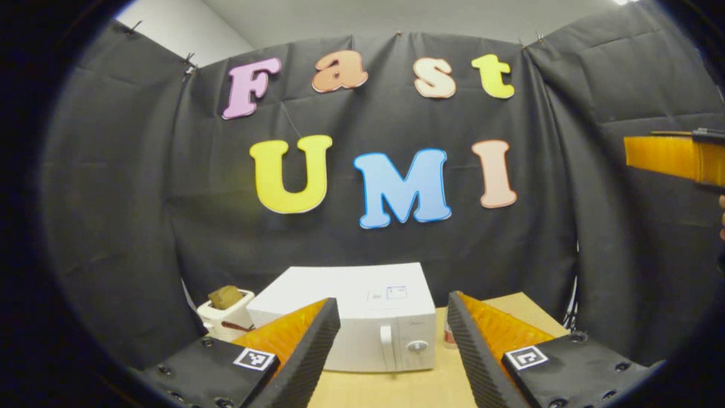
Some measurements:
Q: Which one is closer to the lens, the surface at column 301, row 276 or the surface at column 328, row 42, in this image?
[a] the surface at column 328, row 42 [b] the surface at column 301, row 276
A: [b]
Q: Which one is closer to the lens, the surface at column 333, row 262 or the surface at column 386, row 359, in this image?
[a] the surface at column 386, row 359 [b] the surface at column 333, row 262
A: [a]
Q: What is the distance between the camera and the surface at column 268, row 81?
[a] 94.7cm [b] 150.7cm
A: [a]
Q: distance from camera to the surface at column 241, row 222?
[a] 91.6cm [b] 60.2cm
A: [a]
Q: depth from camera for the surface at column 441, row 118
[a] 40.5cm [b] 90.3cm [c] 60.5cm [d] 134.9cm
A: [b]
